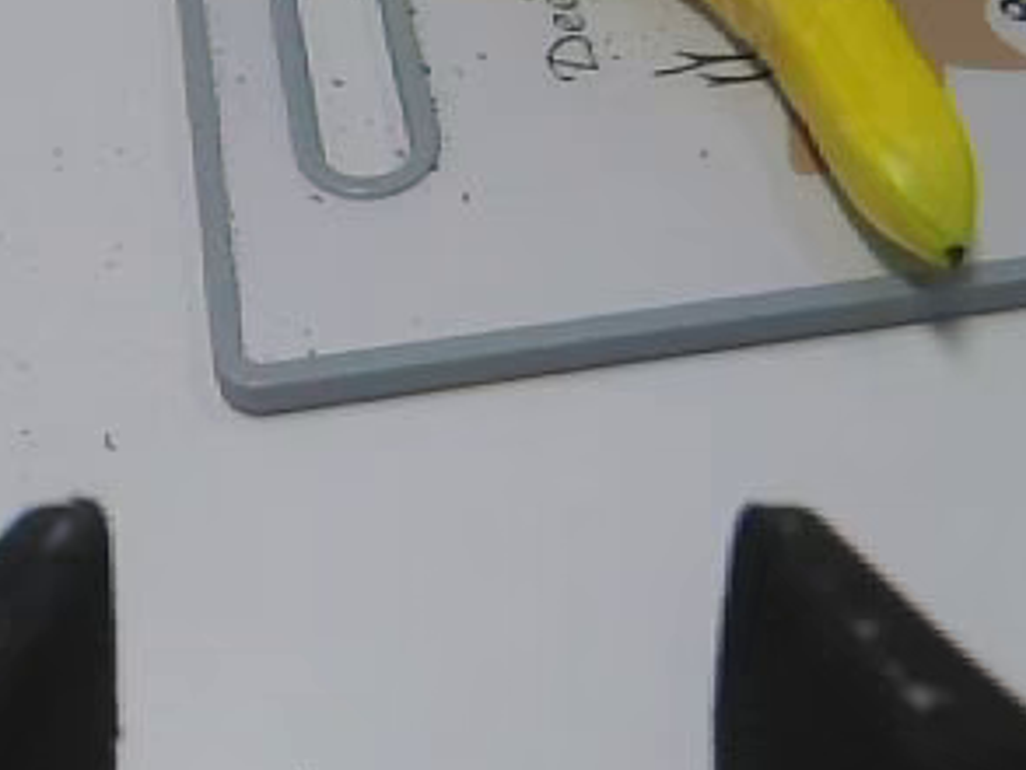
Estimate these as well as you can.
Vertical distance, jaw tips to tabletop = 246 millimeters
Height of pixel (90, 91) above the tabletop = 0 millimeters
